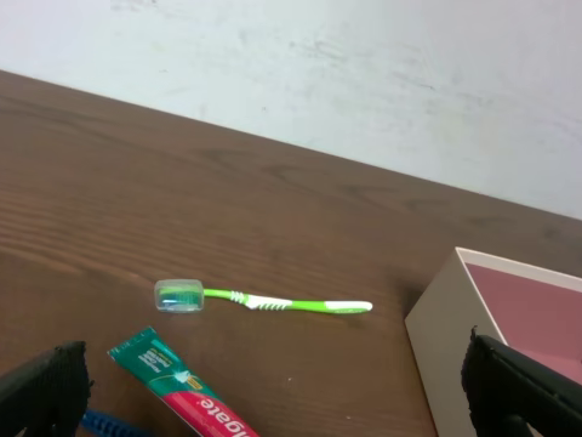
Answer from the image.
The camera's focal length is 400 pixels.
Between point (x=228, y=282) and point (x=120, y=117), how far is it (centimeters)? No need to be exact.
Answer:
Approximately 33cm
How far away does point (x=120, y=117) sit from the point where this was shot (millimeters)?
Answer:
Approximately 532mm
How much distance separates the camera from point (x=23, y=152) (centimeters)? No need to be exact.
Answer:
Approximately 40cm
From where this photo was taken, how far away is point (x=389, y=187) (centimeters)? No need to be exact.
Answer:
Approximately 60cm
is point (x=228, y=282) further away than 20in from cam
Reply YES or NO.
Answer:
NO
